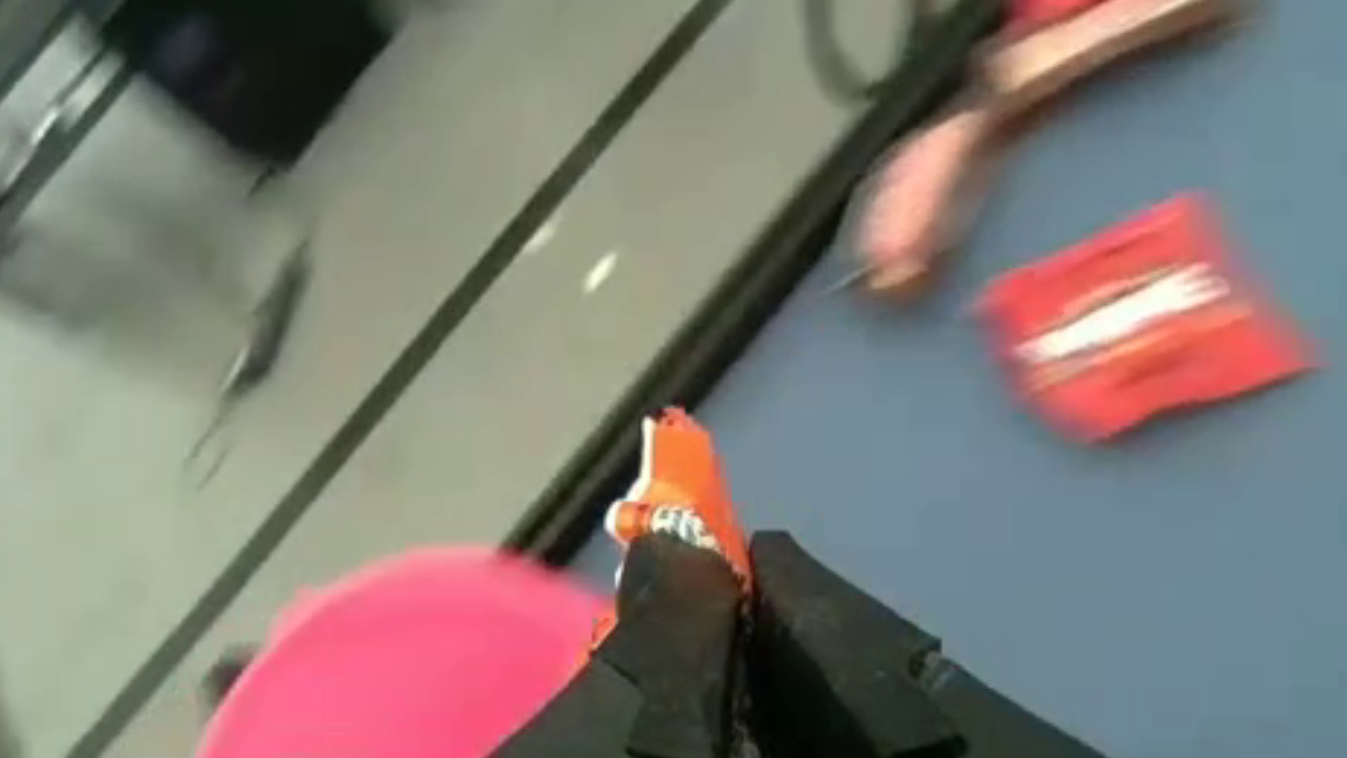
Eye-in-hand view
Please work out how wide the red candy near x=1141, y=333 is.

About 81 mm.

